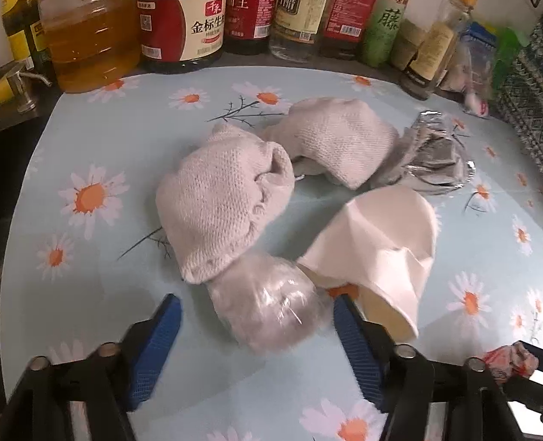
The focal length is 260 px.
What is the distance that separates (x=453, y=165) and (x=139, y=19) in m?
0.325

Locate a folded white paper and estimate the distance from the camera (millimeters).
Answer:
(379,249), 121 millimeters

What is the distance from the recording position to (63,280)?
13.4 centimetres

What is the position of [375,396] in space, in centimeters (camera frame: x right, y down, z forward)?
(3.4, 5.6, 6.6)

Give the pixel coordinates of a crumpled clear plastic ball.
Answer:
[268, 307]

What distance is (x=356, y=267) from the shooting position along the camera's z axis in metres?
0.120

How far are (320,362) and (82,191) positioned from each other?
20.9 centimetres

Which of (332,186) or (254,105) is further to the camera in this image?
(254,105)

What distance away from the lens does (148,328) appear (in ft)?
0.270

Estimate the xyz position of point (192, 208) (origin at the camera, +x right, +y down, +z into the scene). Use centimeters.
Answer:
(-3.7, -0.6, 12.2)

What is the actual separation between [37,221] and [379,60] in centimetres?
45.5

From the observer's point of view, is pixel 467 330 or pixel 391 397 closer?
pixel 391 397

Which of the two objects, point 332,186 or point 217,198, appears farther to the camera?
point 332,186

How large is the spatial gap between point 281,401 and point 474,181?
318mm

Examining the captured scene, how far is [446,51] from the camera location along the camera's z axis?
0.238 meters

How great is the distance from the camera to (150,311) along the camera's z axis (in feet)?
0.458

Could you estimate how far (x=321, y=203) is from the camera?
0.195 metres

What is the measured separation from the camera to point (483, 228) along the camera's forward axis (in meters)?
0.223

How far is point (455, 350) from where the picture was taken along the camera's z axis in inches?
6.14
